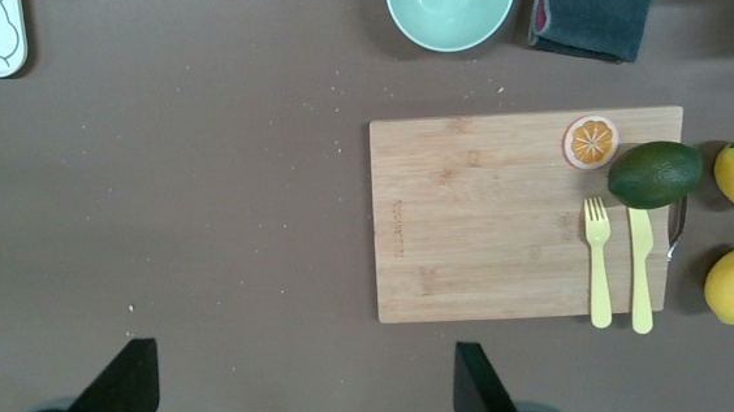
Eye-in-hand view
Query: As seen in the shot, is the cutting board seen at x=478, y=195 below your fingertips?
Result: No.
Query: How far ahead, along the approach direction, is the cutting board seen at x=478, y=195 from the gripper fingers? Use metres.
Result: Only counting the approach direction, the cutting board seen at x=478, y=195 is forward of the fingertip plane by 0.39 metres.
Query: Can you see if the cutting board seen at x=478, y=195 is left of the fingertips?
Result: no
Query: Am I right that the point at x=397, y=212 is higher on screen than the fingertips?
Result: Yes.
